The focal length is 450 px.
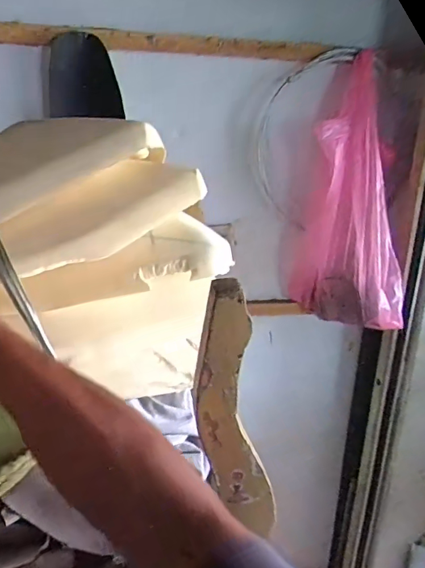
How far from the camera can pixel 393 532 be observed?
3.808 ft

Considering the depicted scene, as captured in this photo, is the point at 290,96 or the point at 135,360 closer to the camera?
the point at 135,360

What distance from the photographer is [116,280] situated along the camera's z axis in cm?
55.4

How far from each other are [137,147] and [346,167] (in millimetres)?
444

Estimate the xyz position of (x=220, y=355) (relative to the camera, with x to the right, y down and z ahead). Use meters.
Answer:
(0.006, 0.061, 0.378)

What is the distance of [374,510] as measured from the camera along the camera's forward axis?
3.758ft

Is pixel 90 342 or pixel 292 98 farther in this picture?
pixel 292 98

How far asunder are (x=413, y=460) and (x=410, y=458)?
10mm

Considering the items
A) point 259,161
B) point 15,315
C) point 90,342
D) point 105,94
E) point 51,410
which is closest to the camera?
point 51,410

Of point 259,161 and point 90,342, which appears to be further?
point 259,161

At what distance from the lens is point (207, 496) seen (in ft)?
1.059

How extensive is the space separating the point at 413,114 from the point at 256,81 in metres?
0.306

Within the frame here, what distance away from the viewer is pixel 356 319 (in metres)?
0.926

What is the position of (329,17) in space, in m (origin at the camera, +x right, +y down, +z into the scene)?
(0.196, -0.446, 0.750)

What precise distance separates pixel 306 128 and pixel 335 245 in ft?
0.750

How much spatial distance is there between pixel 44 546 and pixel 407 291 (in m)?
0.750

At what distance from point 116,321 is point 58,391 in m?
0.212

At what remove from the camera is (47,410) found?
34.9 centimetres

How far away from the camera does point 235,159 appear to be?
92.1 cm

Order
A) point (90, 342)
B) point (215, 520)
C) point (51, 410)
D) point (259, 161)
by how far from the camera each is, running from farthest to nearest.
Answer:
point (259, 161), point (90, 342), point (51, 410), point (215, 520)

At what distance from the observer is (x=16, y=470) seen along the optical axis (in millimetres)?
426

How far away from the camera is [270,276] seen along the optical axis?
97.1 centimetres

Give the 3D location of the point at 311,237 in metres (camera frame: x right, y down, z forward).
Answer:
(0.202, -0.095, 0.917)
